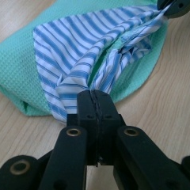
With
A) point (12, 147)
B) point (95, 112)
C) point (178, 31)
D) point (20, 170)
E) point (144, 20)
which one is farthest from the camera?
point (178, 31)

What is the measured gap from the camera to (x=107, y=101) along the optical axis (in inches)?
3.60

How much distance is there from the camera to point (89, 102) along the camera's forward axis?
0.091 metres

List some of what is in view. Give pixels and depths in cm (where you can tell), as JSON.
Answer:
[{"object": "green cloth", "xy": [13, 62], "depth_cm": 13.2}, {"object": "striped cloth", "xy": [84, 55]}]

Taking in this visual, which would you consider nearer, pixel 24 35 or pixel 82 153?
pixel 82 153

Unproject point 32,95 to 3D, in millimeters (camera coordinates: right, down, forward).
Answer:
(-50, 0, 135)

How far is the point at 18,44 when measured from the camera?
0.456 feet

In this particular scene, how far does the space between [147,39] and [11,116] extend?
0.142m

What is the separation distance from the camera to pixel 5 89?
14.0 cm

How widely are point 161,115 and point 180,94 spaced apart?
0.084ft

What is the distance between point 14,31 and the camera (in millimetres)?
188

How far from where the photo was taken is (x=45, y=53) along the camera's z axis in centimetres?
13.9

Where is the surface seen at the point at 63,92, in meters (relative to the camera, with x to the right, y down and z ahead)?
(-0.022, -0.001, 0.120)

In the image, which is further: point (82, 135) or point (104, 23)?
point (104, 23)

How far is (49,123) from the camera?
0.141 metres

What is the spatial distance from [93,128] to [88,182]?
0.065m

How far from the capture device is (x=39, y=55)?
139mm
